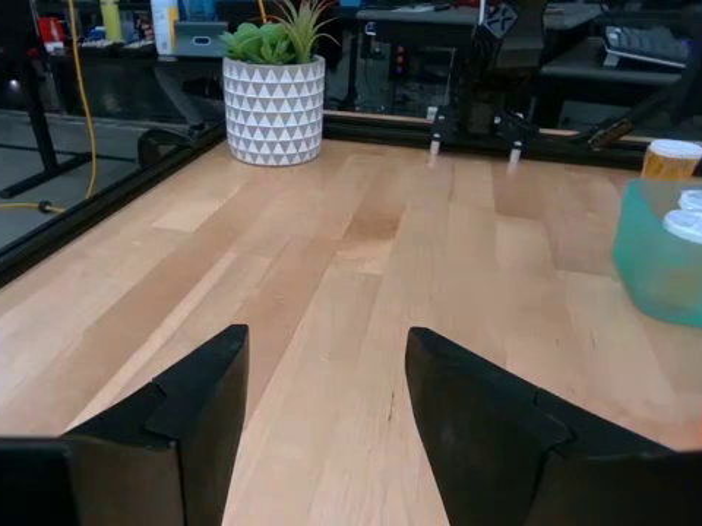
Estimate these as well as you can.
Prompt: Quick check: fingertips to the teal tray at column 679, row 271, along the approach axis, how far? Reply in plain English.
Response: The along-axis distance from the fingertips to the teal tray at column 679, row 271 works out to 208 millimeters.

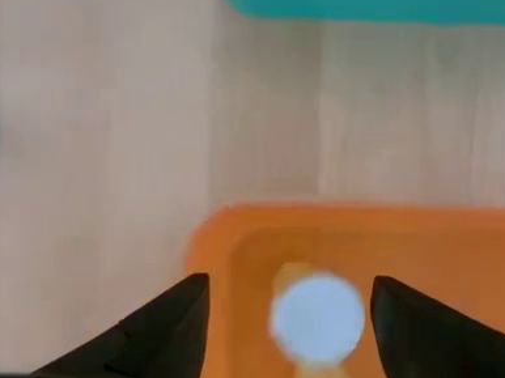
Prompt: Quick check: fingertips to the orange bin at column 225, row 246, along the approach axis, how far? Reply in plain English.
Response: The along-axis distance from the fingertips to the orange bin at column 225, row 246 works out to 78 millimeters.

